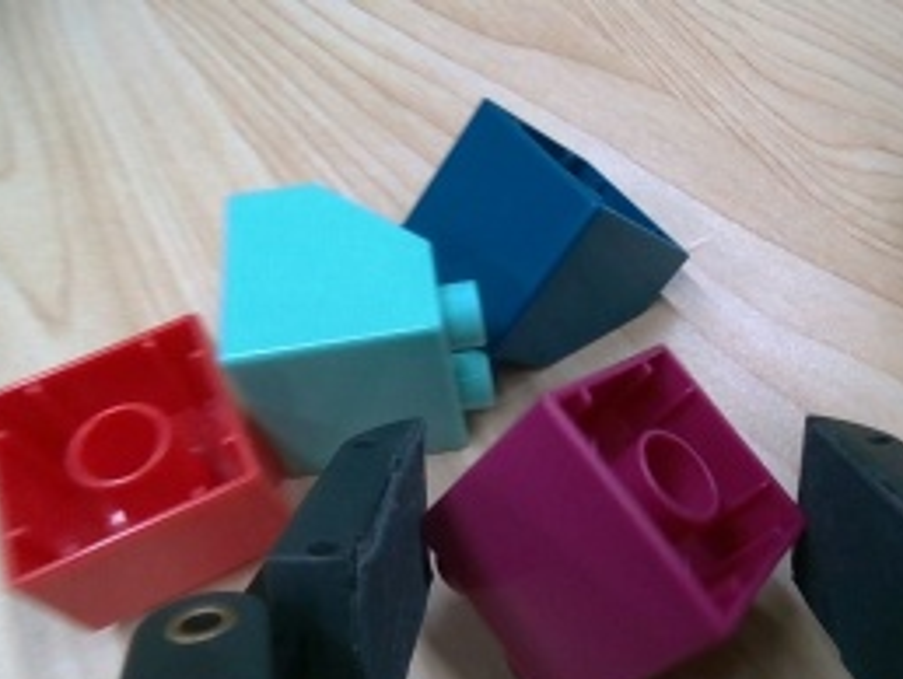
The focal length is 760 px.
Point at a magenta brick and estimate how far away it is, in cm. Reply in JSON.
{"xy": [614, 526], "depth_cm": 7.0}
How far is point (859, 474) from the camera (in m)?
0.08
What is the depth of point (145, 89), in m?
0.18
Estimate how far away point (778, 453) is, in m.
0.12
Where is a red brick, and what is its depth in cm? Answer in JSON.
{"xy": [127, 467], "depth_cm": 10.6}
